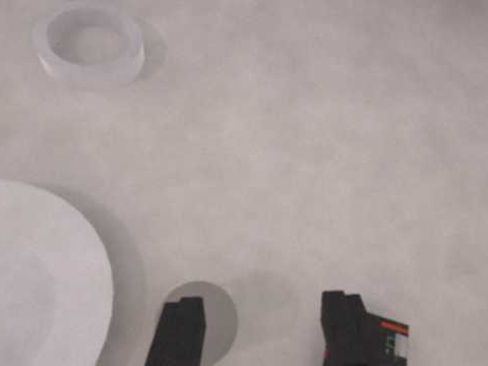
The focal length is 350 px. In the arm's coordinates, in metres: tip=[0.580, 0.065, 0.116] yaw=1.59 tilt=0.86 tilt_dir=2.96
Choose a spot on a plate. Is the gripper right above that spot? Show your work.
Plate: pixel (19, 278)
Where the gripper would land if lowered vertically: (226, 323)
Offset right in the image: about -0.149 m
Offset up in the image: about 0.040 m
Image right, in the arm's axes = (cos(yaw), sin(yaw)) = (cos(1.59), sin(1.59)) = (-0.019, 1.000)
Image up, in the arm's axes = (-sin(yaw), cos(yaw)) = (-1.000, -0.019)
Move = offset right * image right + offset up * image up = -0.149 * (-0.019, 1.000) + 0.040 * (-1.000, -0.019) = (-0.037, -0.150) m
Goal = tip + move = (0.580, 0.065) + (-0.037, -0.150) = (0.543, -0.085) m
Distance to move = sqrt((-0.037)^2 + (-0.150)^2) = 0.154 m
Lined up (within 0.02 m)? 0.154 >= 0.02, so no
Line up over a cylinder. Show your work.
Cylinder: pixel (216, 317)
Where the gripper would land if lowered vertically: (226, 323)
Offset right in the image: about -0.007 m
Offset up in the image: about 0.004 m
Image right, in the arm's axes = (cos(yaw), sin(yaw)) = (cos(1.59), sin(1.59)) = (-0.019, 1.000)
Image up, in the arm's axes = (-sin(yaw), cos(yaw)) = (-1.000, -0.019)
Move = offset right * image right + offset up * image up = -0.007 * (-0.019, 1.000) + 0.004 * (-1.000, -0.019) = (-0.004, -0.007) m
Goal = tip + move = (0.580, 0.065) + (-0.004, -0.007) = (0.576, 0.058) m
Distance to move = sqrt((-0.004)^2 + (-0.007)^2) = 0.008 m
Lined up before moving (within 0.02 m)? 0.008 < 0.02, so yes
